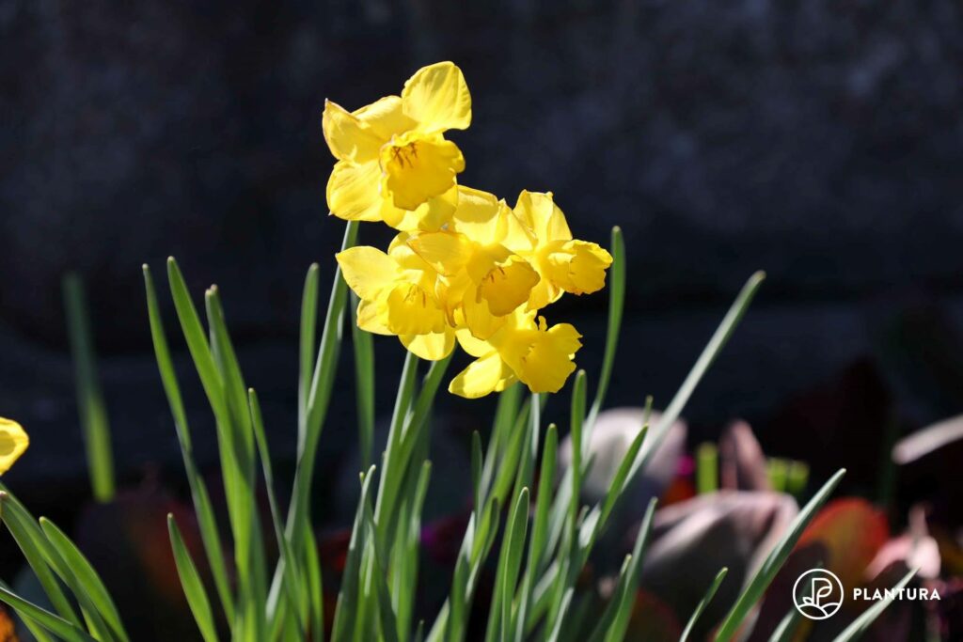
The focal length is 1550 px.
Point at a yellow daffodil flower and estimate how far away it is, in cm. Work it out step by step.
Position in the image: (400, 151)
Opposite edges: (354, 218), (457, 69)
Span in the image = sqrt((457 - 354)^2 + (218 - 69)^2) = 181 px
True span: about 5.2 cm
Distance = focal length * true span / span in the image = 1550 * 5.2 / 181 = 44.5 cm
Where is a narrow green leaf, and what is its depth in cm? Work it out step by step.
Position in the image: (187, 456)
Opposite edges: (144, 266), (230, 620)
Span in the image = sqrt((230 - 144)^2 + (620 - 266)^2) = 364 px
True span: about 13.3 cm
Distance = focal length * true span / span in the image = 1550 * 13.3 / 364 = 56.6 cm
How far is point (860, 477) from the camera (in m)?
0.828
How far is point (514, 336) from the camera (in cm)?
45.6
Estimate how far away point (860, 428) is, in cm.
82.6
